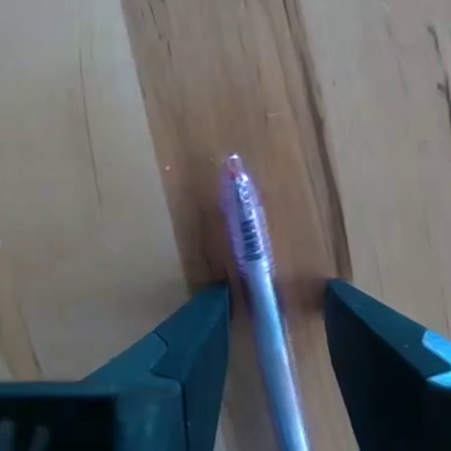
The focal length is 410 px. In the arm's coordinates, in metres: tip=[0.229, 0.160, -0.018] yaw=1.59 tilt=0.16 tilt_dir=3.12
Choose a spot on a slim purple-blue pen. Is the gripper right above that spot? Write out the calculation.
Slim purple-blue pen: at (251, 244)
Going straight down, the gripper lands at: (280, 295)
Gap right in the image ≈ -0.008 m
Gap up in the image ≈ 0.017 m
Image right, in the arm's axes = (cos(yaw), sin(yaw)) = (cos(1.59), sin(1.59)) = (-0.019, 1.000)
Image up, in the arm's axes = (-sin(yaw), cos(yaw)) = (-1.000, -0.019)
Move = gap right × image right + gap up × image up = -0.008 × (-0.019, 1.000) + 0.017 × (-1.000, -0.019) = (-0.017, -0.008) m
Goal = tip + move = (0.229, 0.160) + (-0.017, -0.008) = (0.212, 0.152) m
Length of the move = √((-0.017)² + (-0.008)²) = 0.019 m
Lined up (within 0.02 m)? 0.019 < 0.02, so yes
